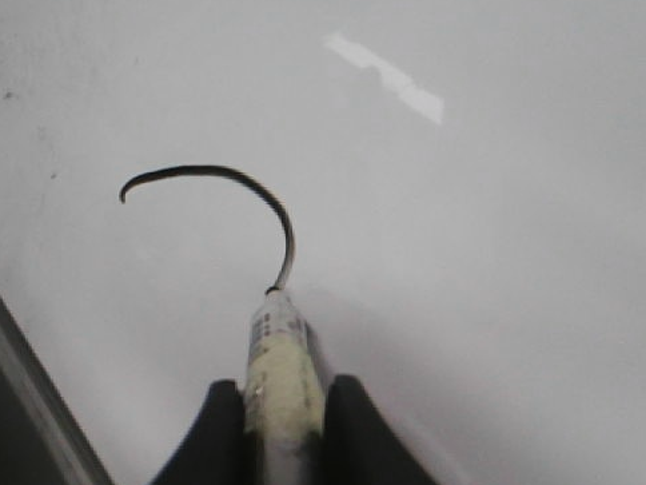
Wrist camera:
Of the hook @ (255, 185) and the marker @ (283, 349), the shallower in depth is the marker.
The estimated distance from point (231, 74) to the marker @ (283, 349) is 10.9 cm.
From where the picture was taken, point (147, 191) is about 21.5 cm away.
